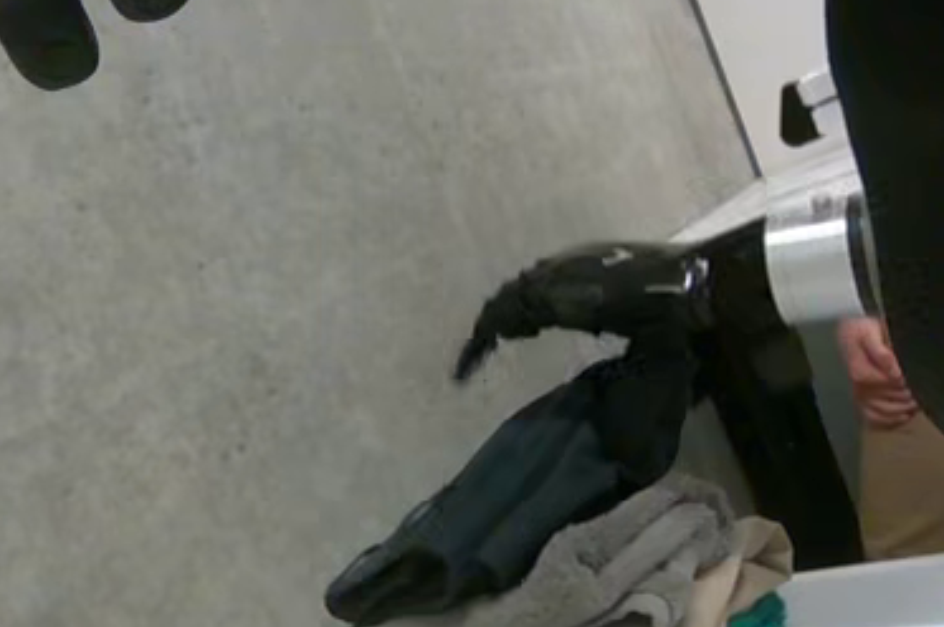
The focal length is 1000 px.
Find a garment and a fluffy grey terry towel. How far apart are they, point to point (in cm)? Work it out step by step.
Garment: at (590, 443), depth ≈ 58.2 cm
Fluffy grey terry towel: at (598, 562), depth ≈ 51.5 cm
Difference across the image ≈ 5.3 cm
Depth difference = 58.2 − 51.5 = 6.7 cm
Straight-line distance = √(difference across the image² + depth difference²) = √(5.3² + 6.7²) = 8.5 cm
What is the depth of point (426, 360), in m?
1.218
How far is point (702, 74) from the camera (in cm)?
253.8
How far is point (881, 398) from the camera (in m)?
1.233
